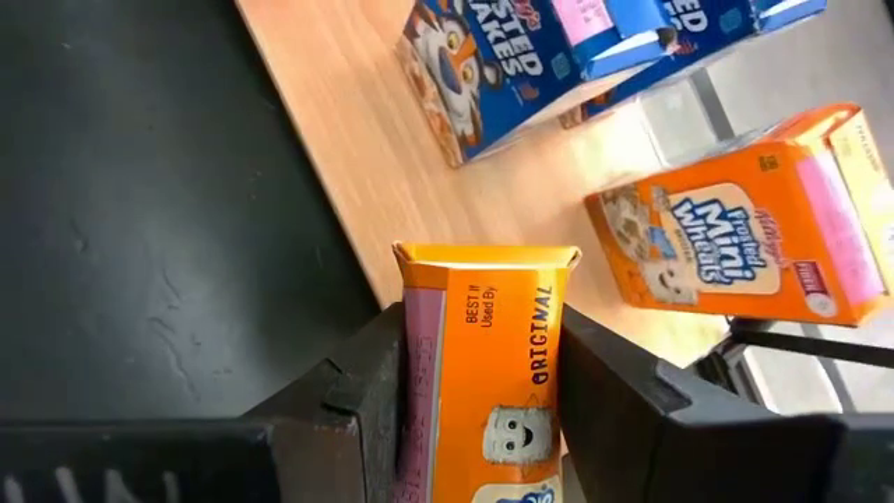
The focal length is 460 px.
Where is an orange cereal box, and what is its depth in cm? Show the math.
Pixel: (482, 291)
Opposite edges: (409, 373), (556, 373)
Size in the image = 556 - 409 = 147 px
True size ≈ 2.7 cm
Distance = focal length × true size / size in the image = 460 × 2.7 / 147 = 8.4 cm
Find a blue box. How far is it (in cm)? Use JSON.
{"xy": [715, 23], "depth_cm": 16.6}
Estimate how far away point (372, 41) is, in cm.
23.9
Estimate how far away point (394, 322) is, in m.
0.093
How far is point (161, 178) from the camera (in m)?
0.245
